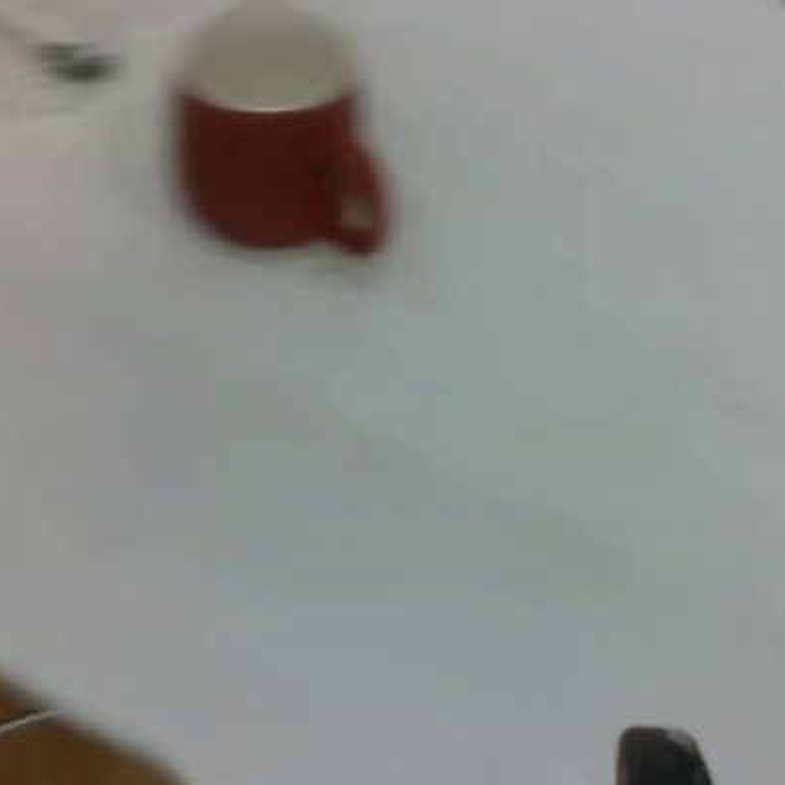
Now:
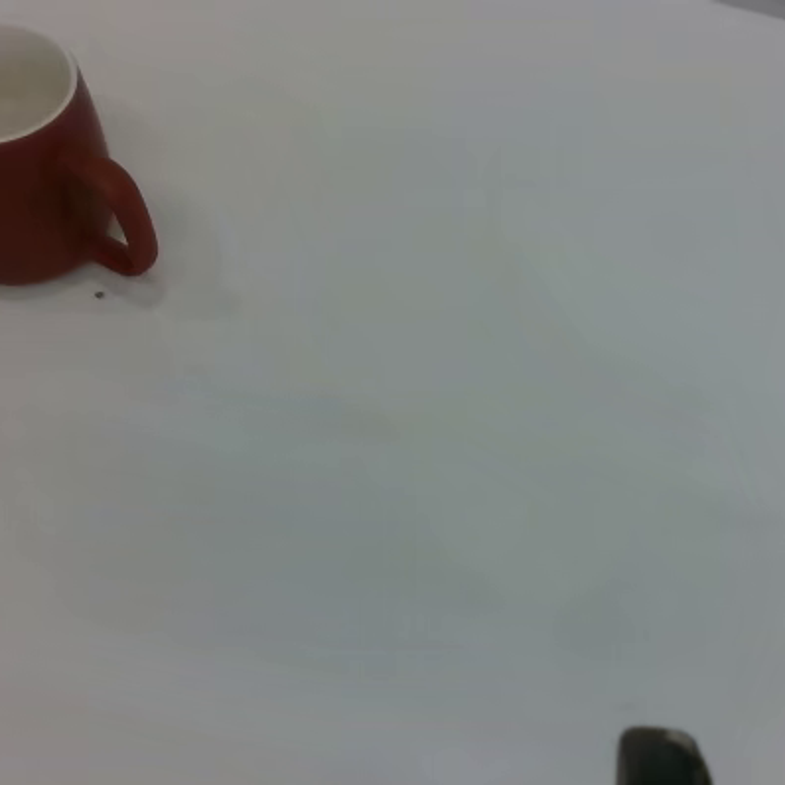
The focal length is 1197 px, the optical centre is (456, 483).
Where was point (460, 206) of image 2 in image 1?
[685, 244]
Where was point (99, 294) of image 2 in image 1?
[322, 269]
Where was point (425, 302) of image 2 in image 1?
[633, 331]
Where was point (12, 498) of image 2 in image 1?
[214, 444]
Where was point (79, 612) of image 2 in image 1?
[255, 562]
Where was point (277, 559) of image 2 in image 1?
[445, 550]
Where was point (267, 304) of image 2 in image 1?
[480, 307]
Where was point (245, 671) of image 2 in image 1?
[396, 651]
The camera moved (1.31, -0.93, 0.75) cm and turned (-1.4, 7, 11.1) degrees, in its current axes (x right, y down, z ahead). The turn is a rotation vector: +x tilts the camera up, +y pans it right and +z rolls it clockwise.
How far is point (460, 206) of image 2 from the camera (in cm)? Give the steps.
In image 1: (685, 244)
Lens distortion: small
Without the rotation = (685, 244) rotated by (1.4, -7, -11.1) degrees = (485, 192)
Shift in x = 485 - 460 = 25 px
Pixels from centre = 485 - 456 = 29 px
Depth = (focal length * move right - pixels from centre * move ahead) / shift = (1197 * 1.31 - 29 * 0.75) / 25 = (1568.07 - 21.75) / 25 = 1546.32 / 25 = 61.9 cm
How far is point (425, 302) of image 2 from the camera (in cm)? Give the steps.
In image 1: (633, 331)
Lens distortion: small
Without the rotation = (633, 331) rotated by (1.4, -7, -11.1) degrees = (452, 286)
Shift in x = 452 - 425 = 27 px
Pixels from centre = 452 - 456 = -4 px
Depth = (focal length * move right - pixels from centre * move ahead) / shift = (1197 * 1.31 - (-4) * 0.75) / 27 = (1568.07 - (-3)) / 27 = 1571.07 / 27 = 58.2 cm
